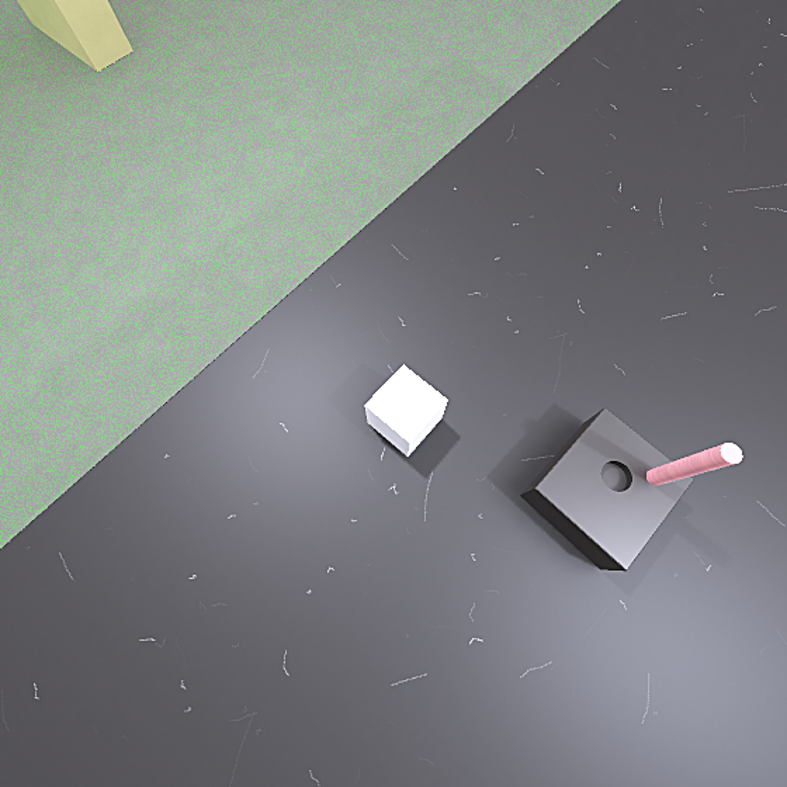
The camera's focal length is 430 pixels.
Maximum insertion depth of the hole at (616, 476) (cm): 0.7 centimetres
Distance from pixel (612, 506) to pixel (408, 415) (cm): 13.0 centimetres
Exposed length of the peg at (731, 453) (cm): 6.2 centimetres
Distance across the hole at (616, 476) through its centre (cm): 1.8 centimetres
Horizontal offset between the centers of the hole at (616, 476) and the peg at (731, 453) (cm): 2.2 centimetres
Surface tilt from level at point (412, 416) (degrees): 0°
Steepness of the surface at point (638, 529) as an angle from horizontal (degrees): 0°
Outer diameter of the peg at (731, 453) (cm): 1.0 centimetres
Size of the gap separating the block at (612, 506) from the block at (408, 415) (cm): 7.3 centimetres
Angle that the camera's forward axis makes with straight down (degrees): 21°
